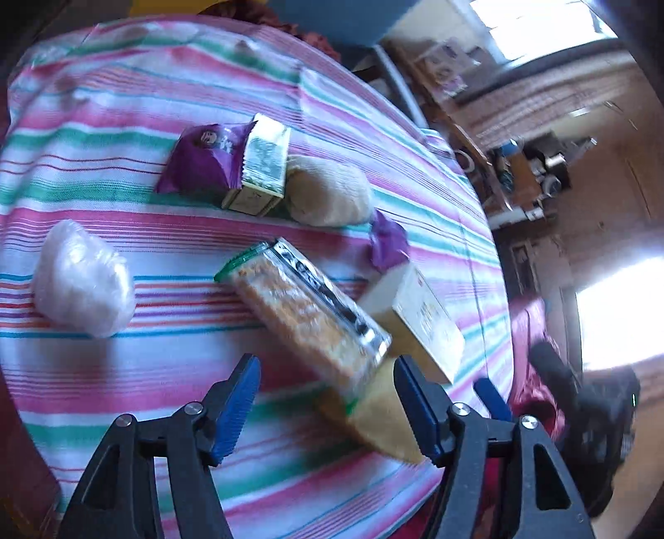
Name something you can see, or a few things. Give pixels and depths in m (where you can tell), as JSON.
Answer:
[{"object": "long clear-wrapped cracker pack", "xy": [307, 315]}, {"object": "white crumpled bag", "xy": [83, 286]}, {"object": "purple snack packet", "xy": [203, 160], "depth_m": 0.115}, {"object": "small green-and-cream carton", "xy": [262, 166], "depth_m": 0.142}, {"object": "beige rolled cloth", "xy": [328, 191], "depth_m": 0.160}, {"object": "smaller purple wrapper", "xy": [388, 245], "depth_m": 0.200}]

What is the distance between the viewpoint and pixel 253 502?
11.2 cm

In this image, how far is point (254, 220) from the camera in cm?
16.4

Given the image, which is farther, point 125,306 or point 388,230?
point 388,230

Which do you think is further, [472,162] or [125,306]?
[472,162]

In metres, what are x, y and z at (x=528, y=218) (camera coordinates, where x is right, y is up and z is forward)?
(1.727, 0.609, 1.620)

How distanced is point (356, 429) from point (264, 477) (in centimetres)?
6.6

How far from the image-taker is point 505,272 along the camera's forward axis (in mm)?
2133

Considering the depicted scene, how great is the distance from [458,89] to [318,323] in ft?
4.642

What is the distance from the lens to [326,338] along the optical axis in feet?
0.445

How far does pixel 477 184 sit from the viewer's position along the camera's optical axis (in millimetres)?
1437

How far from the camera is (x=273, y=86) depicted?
0.197 metres

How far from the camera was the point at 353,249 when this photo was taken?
21.7 centimetres

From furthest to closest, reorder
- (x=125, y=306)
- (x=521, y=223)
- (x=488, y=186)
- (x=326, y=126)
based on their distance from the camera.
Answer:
(x=521, y=223) > (x=488, y=186) > (x=326, y=126) > (x=125, y=306)

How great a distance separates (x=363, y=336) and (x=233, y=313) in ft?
0.250

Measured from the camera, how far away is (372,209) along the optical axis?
194mm

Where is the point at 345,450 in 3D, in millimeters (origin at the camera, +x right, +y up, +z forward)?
(14, -119, 162)

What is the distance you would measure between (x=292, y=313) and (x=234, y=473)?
0.103m
